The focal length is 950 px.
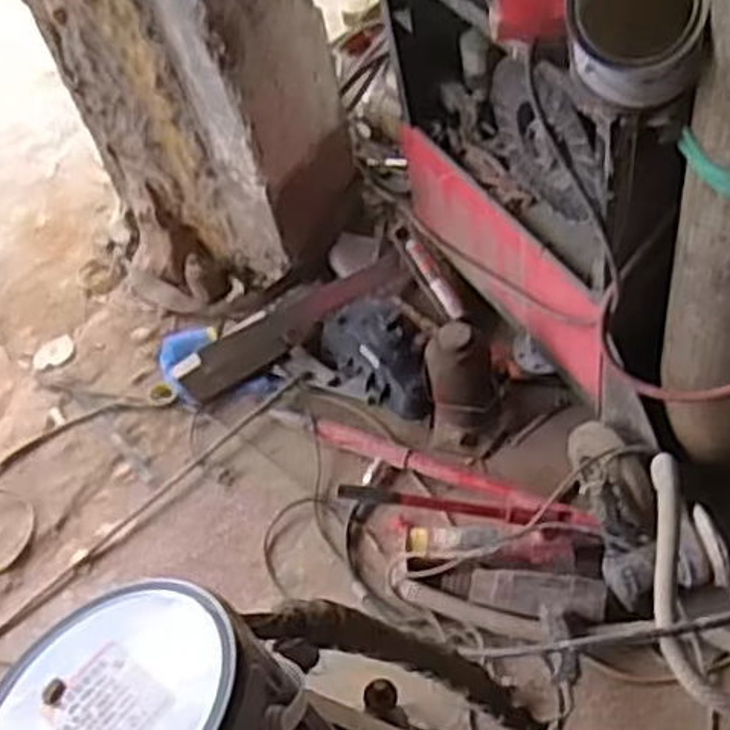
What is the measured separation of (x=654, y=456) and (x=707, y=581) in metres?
0.216

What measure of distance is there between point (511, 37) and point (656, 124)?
0.726ft

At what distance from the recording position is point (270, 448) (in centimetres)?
181.9

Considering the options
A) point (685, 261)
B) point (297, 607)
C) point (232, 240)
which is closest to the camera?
point (297, 607)

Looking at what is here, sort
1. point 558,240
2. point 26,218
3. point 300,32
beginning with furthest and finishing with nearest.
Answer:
point 26,218, point 300,32, point 558,240

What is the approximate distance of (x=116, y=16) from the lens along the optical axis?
1.660 metres

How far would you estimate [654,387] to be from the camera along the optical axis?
1.445 m

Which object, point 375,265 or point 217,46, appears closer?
point 217,46

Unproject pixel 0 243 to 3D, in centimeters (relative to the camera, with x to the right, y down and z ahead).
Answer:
(-80.7, -26.5, 229.1)

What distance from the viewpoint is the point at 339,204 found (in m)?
1.985

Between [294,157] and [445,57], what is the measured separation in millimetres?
353

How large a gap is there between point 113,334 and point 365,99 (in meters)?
0.752

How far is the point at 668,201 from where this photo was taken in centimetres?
126.1

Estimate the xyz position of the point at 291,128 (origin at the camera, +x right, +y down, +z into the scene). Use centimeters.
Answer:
(-12.6, -42.4, 181.2)

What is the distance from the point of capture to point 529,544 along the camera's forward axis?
1541mm

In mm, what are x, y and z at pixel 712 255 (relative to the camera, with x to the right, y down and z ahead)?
(441, -139, 1183)

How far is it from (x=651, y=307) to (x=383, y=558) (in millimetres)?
631

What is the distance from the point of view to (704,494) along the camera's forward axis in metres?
1.479

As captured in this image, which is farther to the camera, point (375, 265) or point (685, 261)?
point (375, 265)

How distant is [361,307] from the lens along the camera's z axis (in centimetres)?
191.5

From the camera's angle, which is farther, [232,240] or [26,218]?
[26,218]

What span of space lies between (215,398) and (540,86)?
0.897 meters

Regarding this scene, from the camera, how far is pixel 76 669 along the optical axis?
513mm
